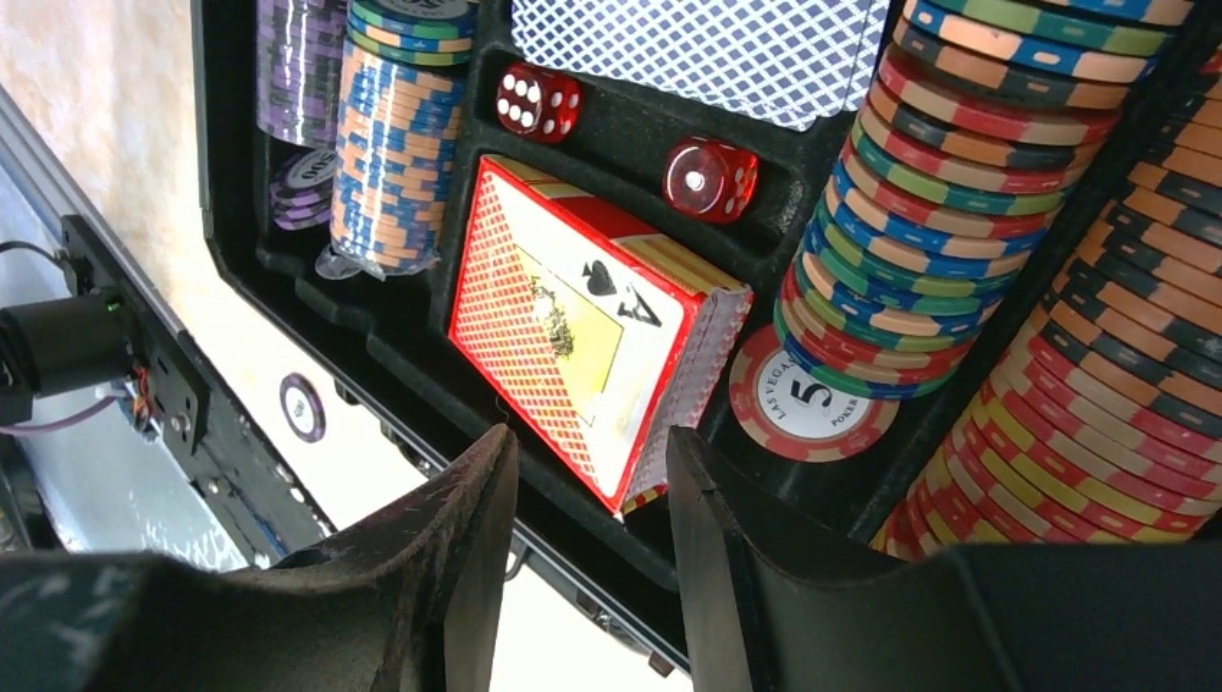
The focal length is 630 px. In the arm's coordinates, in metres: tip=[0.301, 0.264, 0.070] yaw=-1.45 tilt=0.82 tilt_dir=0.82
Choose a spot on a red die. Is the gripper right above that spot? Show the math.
Red die: at (711, 166)
Where the gripper would land: (620, 421)
Gap right in the image ~ 0.014 m
Gap up in the image ~ 0.062 m
Image right, in the arm's axes = (cos(yaw), sin(yaw)) = (cos(-1.45), sin(-1.45)) = (0.121, -0.993)
Image up, in the arm's axes = (-sin(yaw), cos(yaw)) = (0.993, 0.121)
Move = gap right * image right + gap up * image up = 0.014 * (0.121, -0.993) + 0.062 * (0.993, 0.121) = (0.063, -0.006) m
New position = tip + move = (0.301, 0.264) + (0.063, -0.006) = (0.364, 0.258) m
Length of the move = sqrt(0.063**2 + (-0.006)**2) = 0.063 m
Lined up (within 0.02 m)? 0.063 >= 0.02, so no
